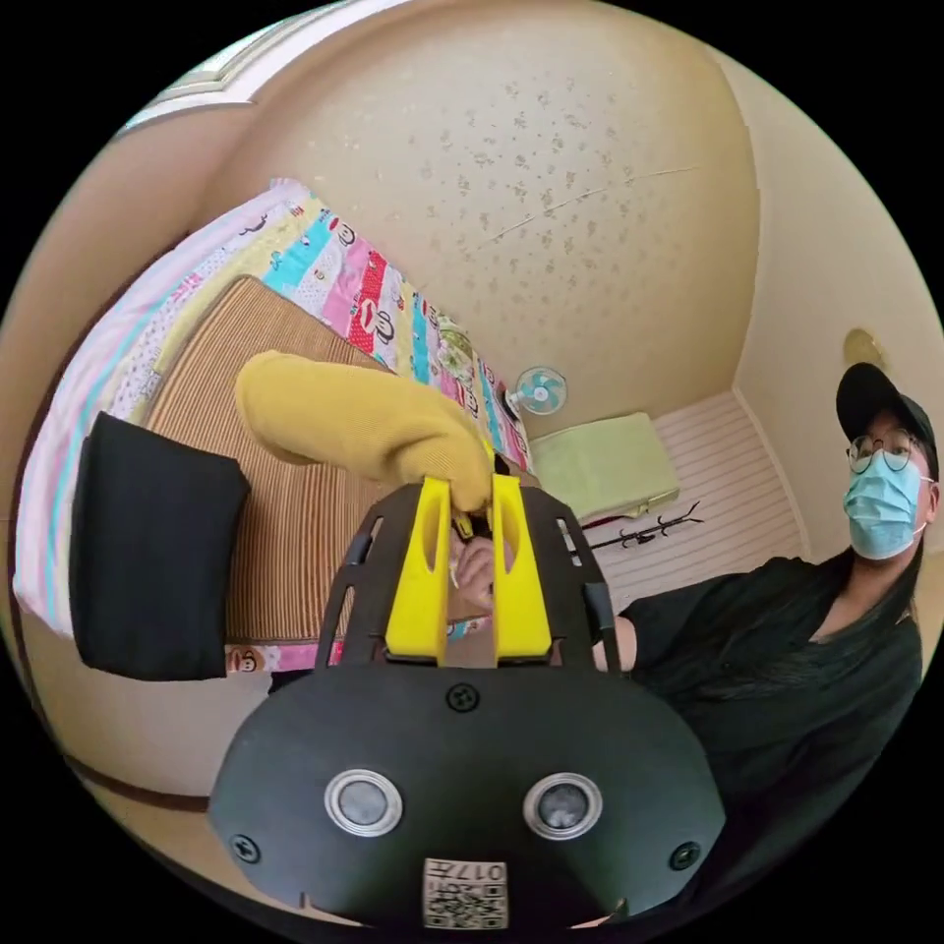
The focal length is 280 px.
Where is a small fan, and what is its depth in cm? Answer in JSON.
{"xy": [542, 391], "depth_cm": 198.4}
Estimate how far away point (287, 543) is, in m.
0.521
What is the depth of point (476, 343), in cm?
190.4
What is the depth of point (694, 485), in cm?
242.1
